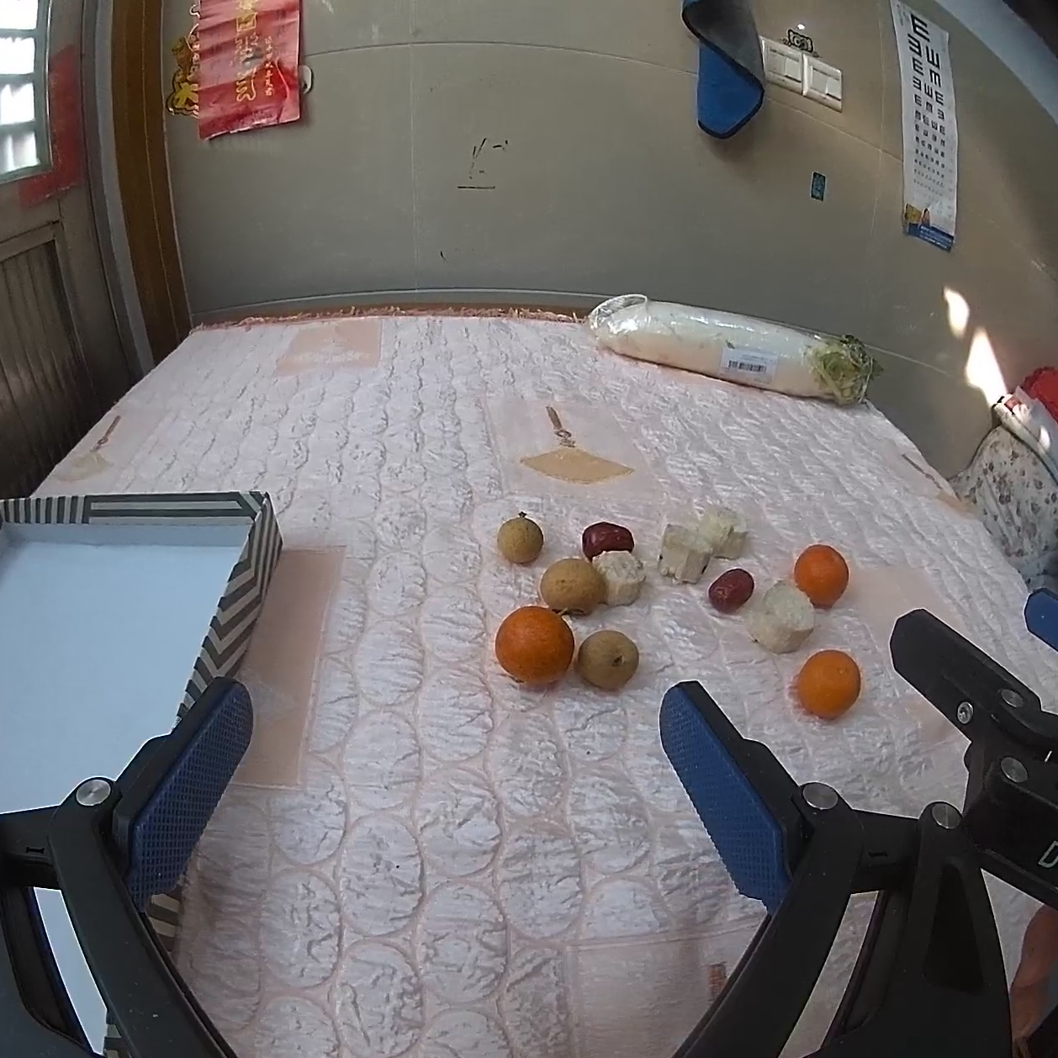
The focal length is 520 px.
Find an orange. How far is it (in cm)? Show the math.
Location: (535, 643)
Edges: (506, 617), (564, 674)
Size in pixels = √((564 − 506)² + (674 − 617)²) = 81 px
Actual size ≈ 3.2 cm
Distance = focal length × actual size ÷ size in pixels = 520 × 3.2 ÷ 81 = 20.5 cm
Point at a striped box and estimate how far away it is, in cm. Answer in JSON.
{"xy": [240, 601], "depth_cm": 21.6}
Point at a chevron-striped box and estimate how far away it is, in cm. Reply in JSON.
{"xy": [231, 526], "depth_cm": 26.3}
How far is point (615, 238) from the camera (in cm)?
63.9
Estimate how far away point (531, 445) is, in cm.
35.4
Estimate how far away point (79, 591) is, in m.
0.240
